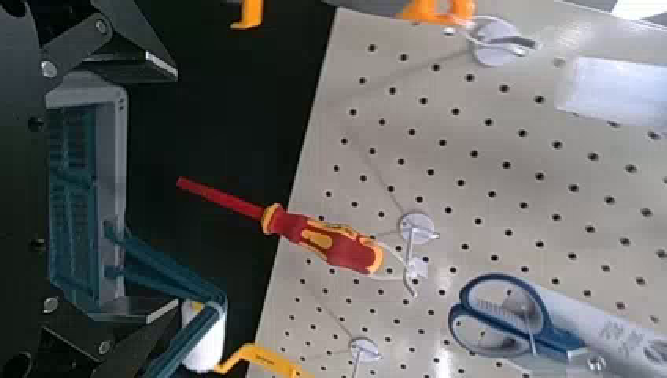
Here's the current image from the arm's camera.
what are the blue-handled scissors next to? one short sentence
the blue-handled scissors are next to the white pegboard.
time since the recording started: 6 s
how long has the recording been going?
6 seconds
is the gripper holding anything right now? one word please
nothing
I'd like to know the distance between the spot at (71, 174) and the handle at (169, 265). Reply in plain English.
The segment joining the spot at (71, 174) and the handle at (169, 265) has a length of 114mm.
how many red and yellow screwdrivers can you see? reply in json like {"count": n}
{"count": 1}
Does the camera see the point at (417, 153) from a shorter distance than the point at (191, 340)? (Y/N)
N
